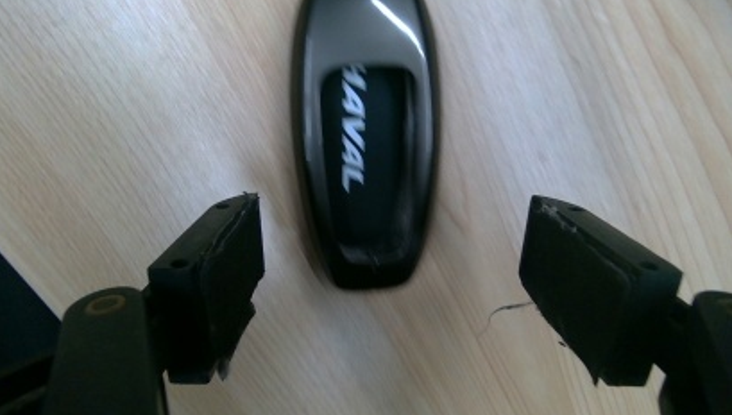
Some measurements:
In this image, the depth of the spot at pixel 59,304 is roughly 128mm.
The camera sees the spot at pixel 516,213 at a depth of 132mm.
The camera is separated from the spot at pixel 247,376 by 141mm.
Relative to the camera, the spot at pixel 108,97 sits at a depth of 112mm.
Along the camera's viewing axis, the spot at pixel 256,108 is 115mm out.
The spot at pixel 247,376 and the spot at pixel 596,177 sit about 141mm from each other.
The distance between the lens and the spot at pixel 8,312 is 128mm.
